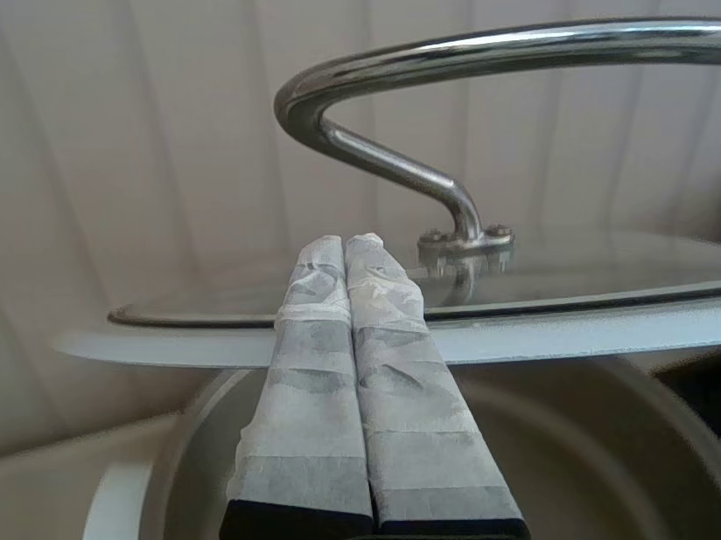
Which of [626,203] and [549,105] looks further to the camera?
[626,203]

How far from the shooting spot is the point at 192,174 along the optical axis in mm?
422

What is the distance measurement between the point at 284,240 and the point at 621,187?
1.034 ft

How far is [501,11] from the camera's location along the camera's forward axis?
43.7cm

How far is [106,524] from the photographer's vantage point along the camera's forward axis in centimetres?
32.7

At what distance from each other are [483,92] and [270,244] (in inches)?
8.08

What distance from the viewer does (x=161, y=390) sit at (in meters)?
0.51

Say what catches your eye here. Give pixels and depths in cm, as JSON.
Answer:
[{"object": "pot", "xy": [610, 467], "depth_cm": 39.3}]

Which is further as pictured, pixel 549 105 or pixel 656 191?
pixel 656 191

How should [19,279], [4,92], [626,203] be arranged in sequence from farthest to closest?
[626,203] → [19,279] → [4,92]

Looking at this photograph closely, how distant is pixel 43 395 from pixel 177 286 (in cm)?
15.4

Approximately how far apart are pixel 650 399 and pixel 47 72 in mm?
424

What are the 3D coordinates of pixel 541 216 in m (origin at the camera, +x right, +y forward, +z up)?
(0.163, 0.550, 0.049)

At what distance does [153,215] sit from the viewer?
0.43m

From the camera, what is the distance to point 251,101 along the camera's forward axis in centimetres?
41.1

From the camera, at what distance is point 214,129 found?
1.350ft

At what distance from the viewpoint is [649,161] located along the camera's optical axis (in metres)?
0.55

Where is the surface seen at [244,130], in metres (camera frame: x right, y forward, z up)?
(-0.086, 0.419, 0.102)
